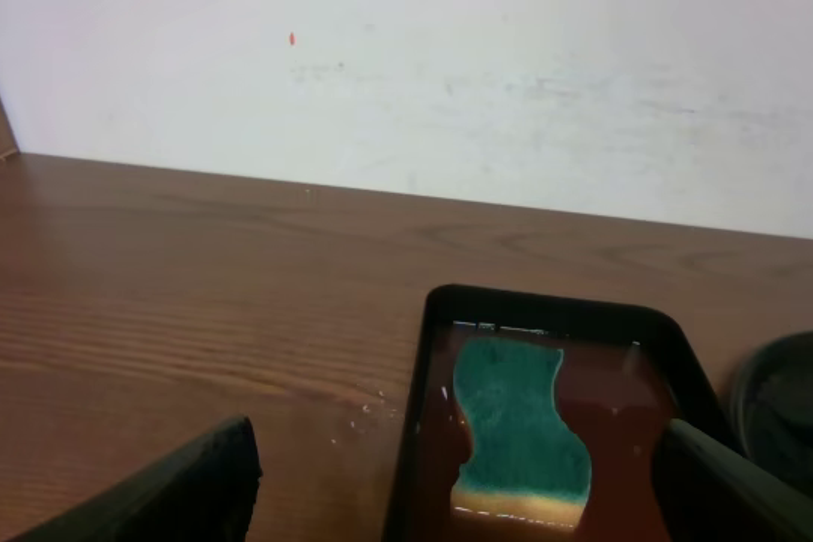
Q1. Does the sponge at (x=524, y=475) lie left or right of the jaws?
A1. Right.

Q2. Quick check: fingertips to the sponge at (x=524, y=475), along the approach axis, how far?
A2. 107 mm.

